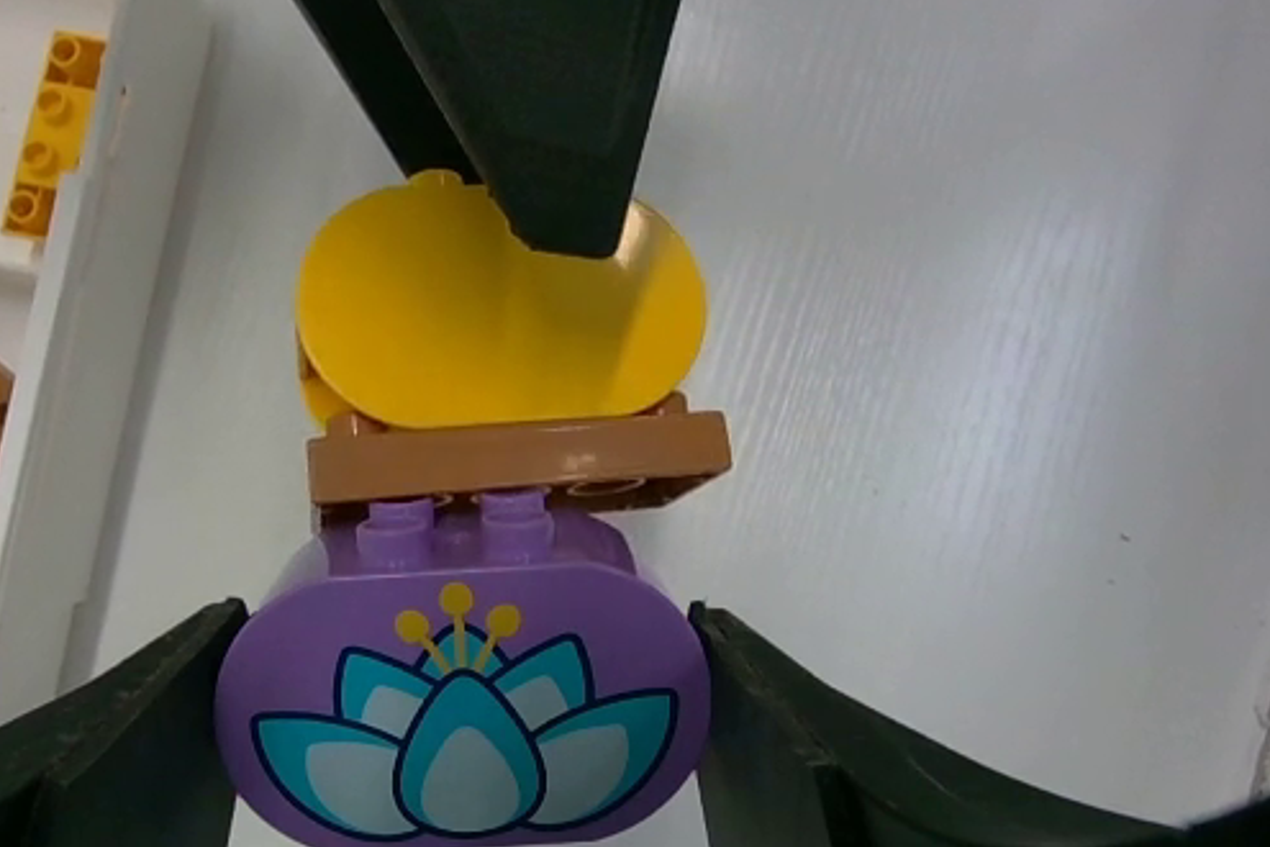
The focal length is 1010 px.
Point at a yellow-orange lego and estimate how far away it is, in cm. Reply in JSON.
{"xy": [62, 103], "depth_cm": 28.8}
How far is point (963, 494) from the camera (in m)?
0.29
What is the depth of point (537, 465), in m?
0.13
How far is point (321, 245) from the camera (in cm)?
14.4
